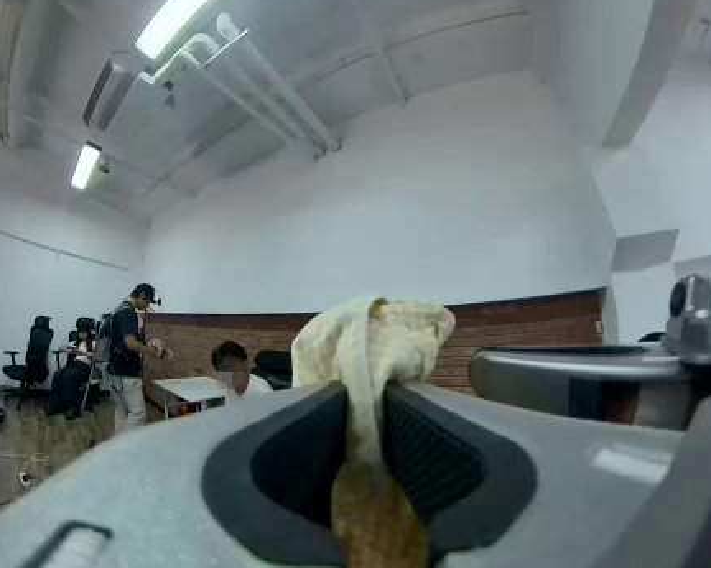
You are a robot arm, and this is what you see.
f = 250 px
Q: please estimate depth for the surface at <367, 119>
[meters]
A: 1.878 m
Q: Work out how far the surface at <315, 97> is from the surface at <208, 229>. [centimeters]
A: 192.6 cm
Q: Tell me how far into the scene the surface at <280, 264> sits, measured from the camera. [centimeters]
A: 204.1 cm
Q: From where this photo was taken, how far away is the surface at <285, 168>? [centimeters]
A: 222.8 cm
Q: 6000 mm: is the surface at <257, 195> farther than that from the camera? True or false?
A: false
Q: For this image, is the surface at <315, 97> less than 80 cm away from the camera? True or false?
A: false
